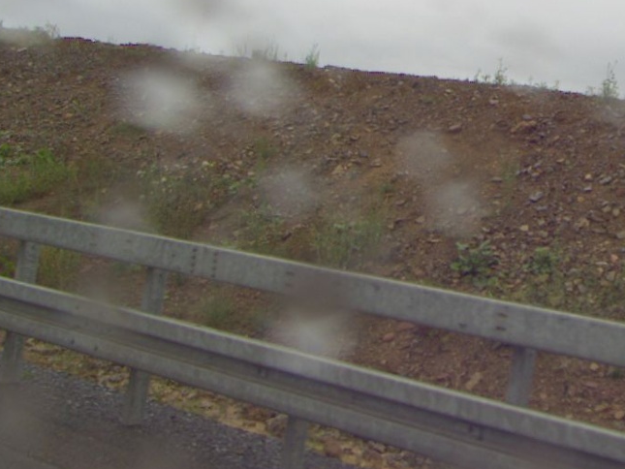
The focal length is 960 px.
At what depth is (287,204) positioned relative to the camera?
14828mm

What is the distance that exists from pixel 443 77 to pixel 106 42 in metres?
10.6

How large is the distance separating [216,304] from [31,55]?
14.4 meters

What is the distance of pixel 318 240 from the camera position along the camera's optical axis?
1231 cm

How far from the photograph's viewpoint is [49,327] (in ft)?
20.2

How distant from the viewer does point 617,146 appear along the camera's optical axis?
43.6ft

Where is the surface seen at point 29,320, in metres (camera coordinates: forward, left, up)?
(6.33, 1.68, -0.51)

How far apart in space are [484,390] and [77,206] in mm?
8405

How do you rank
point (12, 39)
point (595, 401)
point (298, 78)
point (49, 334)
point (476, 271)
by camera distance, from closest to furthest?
point (49, 334) → point (595, 401) → point (476, 271) → point (298, 78) → point (12, 39)

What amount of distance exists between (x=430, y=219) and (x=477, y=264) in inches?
61.5

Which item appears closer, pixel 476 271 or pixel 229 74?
pixel 476 271

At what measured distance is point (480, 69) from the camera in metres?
16.6

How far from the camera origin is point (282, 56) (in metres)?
20.3

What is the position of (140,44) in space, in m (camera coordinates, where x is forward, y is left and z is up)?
(23.65, 3.91, 4.30)

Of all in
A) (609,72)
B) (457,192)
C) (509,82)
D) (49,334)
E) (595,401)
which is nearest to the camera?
(49,334)

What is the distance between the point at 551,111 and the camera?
581 inches

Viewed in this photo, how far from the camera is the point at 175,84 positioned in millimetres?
20149

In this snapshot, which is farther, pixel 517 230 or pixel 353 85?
pixel 353 85

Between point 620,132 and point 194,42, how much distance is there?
10644 millimetres

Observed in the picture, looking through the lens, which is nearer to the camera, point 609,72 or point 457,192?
point 457,192

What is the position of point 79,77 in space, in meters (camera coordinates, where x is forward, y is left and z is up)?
(22.29, 4.92, 3.32)

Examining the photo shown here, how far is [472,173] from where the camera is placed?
13866mm

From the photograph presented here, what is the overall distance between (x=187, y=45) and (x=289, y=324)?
11.5 metres
